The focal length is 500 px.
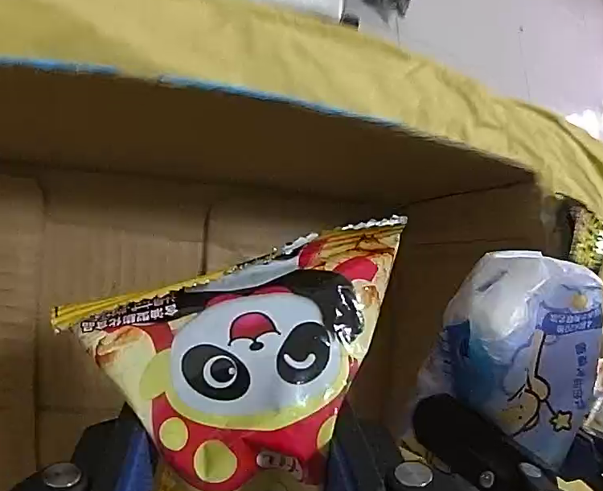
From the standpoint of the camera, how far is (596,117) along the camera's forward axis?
180.3 centimetres

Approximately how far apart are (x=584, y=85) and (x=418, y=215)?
78.89 inches

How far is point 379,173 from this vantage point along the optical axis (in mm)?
211

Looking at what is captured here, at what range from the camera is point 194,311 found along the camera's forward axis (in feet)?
0.335

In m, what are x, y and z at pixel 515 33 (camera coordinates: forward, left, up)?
(1.569, -0.803, 0.758)

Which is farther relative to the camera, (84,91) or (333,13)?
(333,13)

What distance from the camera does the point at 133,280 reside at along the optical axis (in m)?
0.215

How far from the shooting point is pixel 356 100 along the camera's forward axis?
0.918ft

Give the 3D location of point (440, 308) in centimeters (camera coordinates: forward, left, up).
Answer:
(26.5, -7.7, -3.4)

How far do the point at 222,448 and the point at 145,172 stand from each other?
14.9cm

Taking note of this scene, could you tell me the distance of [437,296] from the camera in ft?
0.876

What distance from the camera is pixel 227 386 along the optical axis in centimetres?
9.3

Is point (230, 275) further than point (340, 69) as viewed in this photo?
No

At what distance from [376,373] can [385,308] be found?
1.48 inches

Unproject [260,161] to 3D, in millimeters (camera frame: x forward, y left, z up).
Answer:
(195, 16, 33)

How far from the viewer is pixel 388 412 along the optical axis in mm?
280

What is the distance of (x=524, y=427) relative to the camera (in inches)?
5.31

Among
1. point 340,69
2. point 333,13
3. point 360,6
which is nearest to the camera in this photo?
point 340,69

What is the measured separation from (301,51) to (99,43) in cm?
11.4

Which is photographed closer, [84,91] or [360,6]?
[84,91]

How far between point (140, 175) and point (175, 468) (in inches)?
5.99

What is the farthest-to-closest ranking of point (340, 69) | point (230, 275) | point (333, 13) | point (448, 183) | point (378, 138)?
point (333, 13)
point (340, 69)
point (448, 183)
point (378, 138)
point (230, 275)

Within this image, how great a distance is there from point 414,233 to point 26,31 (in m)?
0.237
